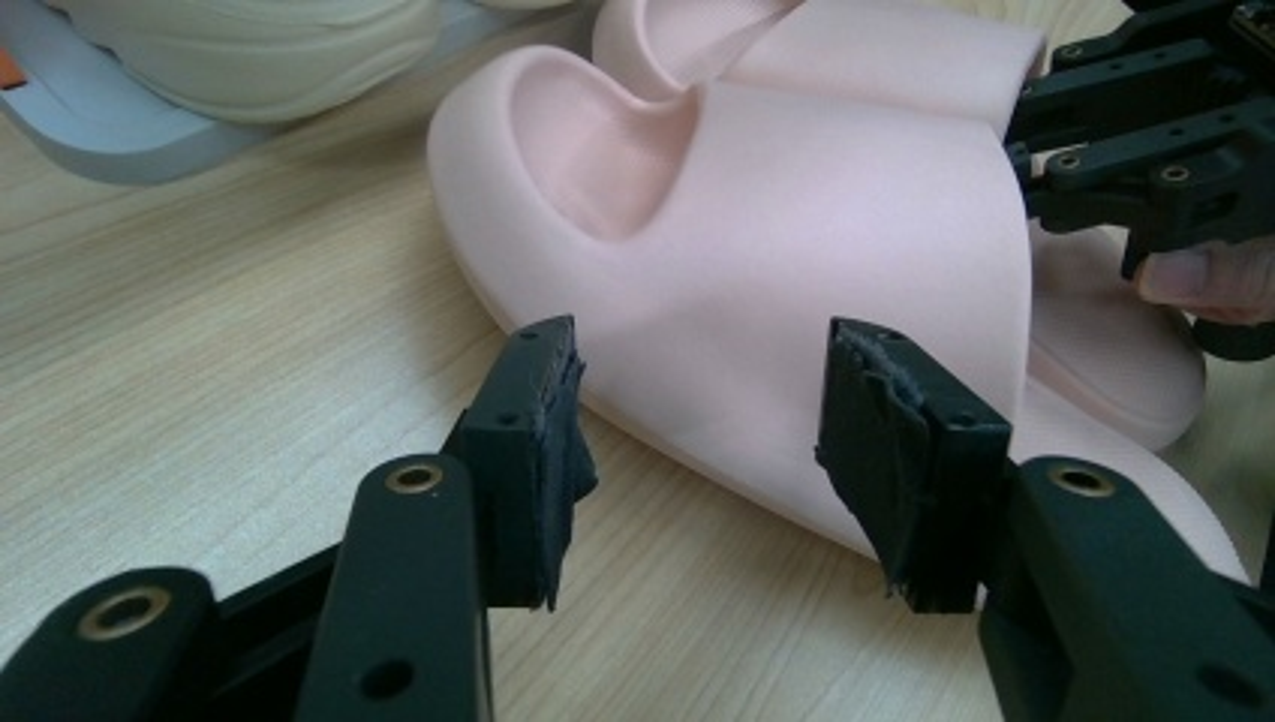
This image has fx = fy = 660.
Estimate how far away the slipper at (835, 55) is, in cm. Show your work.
Real size ≈ 13.1 cm
Edges: (597, 31), (1028, 75)
Size in the image = √((1028 - 597)² + (75 - 31)²) = 433 px
Distance = focal length · real size / size in the image = 660 · 13.1 / 433 = 20.0 cm
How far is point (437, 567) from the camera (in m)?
0.059
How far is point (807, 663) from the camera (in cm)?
17.6
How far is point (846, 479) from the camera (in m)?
0.096
